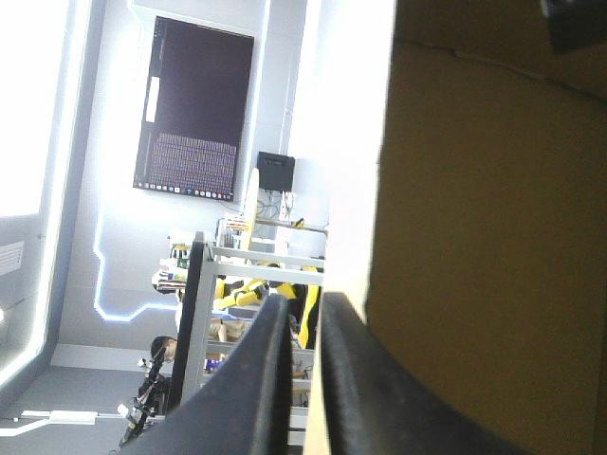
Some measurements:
Which sits in front relative to the camera, point (340, 335) or point (144, 95)?
point (340, 335)

Which sits in front relative to the camera, point (213, 361) or point (215, 104)?
point (213, 361)

How far does the camera sit from point (27, 356) in centimetres? Roughly is fine. Say it as you would aloud.
five hundred twenty-five centimetres

